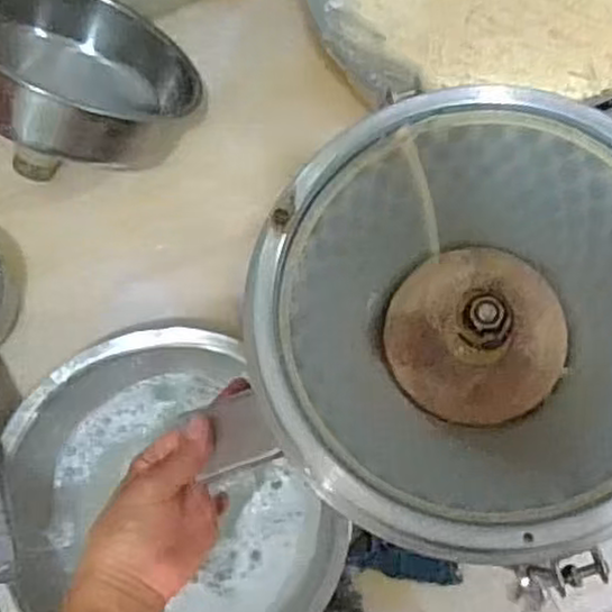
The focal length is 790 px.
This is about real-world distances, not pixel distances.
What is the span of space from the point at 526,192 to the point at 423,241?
0.06 m

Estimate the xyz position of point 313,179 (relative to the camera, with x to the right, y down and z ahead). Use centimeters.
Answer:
(0.5, -6.4, 40.9)

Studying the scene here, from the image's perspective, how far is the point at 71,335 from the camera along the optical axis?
835mm

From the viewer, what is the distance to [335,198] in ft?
1.37

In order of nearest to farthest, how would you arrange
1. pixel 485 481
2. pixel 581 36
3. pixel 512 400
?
pixel 485 481
pixel 512 400
pixel 581 36

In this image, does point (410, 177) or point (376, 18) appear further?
point (376, 18)

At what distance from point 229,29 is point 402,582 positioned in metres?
0.66

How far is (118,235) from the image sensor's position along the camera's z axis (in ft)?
2.89

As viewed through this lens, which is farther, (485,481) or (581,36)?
(581,36)

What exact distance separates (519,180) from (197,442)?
0.823 feet

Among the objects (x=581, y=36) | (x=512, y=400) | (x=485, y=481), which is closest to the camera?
(x=485, y=481)

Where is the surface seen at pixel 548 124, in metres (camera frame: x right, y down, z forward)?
(0.126, -0.094, 0.409)

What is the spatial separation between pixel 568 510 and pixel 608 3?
1.891 feet

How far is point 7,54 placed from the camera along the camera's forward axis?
83.7 cm

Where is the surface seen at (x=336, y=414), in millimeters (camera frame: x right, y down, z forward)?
(16, 56, 401)

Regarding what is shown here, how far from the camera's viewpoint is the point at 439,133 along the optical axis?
42.3 cm

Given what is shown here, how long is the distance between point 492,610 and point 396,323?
416 millimetres

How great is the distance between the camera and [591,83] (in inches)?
30.39

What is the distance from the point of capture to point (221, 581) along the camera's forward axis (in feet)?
2.39

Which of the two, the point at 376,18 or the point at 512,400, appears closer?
the point at 512,400

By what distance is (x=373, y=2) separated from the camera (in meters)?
0.79

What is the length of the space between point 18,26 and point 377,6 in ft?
1.20

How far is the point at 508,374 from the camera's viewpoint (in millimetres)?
443
